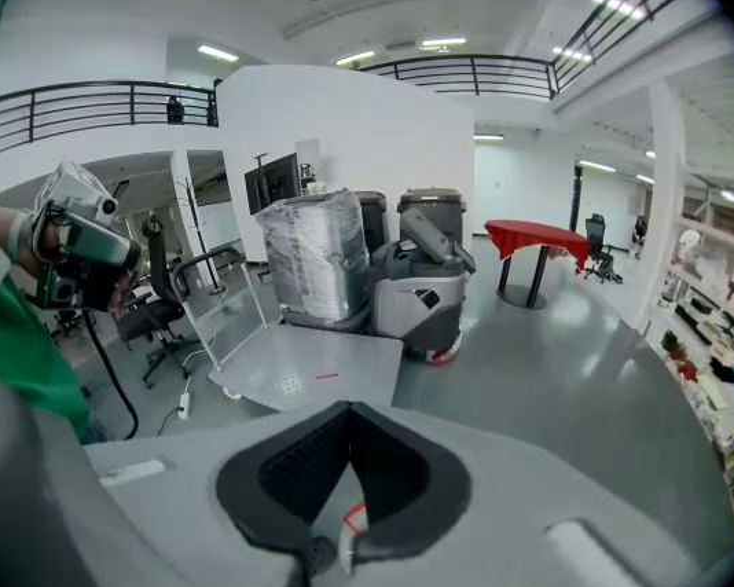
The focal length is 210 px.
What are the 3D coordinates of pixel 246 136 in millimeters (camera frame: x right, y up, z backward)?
(-1953, 2648, -2666)

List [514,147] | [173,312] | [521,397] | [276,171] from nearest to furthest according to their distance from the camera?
[521,397], [173,312], [276,171], [514,147]

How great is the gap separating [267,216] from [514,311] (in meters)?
2.312

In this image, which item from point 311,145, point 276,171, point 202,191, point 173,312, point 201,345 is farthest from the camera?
point 202,191

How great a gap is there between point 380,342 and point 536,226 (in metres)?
1.928

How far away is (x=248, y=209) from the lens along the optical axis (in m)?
3.293

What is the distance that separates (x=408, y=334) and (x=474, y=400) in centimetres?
55.1

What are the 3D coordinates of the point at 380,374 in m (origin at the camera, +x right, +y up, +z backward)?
(0.072, -0.424, -1.042)

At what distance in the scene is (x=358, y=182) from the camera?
8.365 ft

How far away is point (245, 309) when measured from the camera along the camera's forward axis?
1273mm

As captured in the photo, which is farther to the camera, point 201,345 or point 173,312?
point 201,345

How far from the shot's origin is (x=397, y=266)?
3.619 feet

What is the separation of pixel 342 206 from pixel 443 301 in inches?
32.56

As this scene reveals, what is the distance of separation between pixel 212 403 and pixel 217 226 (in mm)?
3820

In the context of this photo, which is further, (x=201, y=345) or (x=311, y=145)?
(x=311, y=145)

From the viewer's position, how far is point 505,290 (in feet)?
7.142

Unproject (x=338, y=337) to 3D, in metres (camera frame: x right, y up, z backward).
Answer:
(-0.186, -0.293, -1.349)

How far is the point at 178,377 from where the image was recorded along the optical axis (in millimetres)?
1200

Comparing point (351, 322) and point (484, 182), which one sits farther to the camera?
point (484, 182)

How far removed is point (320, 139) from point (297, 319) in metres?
2.462

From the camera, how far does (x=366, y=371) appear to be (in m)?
1.065

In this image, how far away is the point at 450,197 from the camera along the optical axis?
156.2 centimetres

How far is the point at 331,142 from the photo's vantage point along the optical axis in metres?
2.395
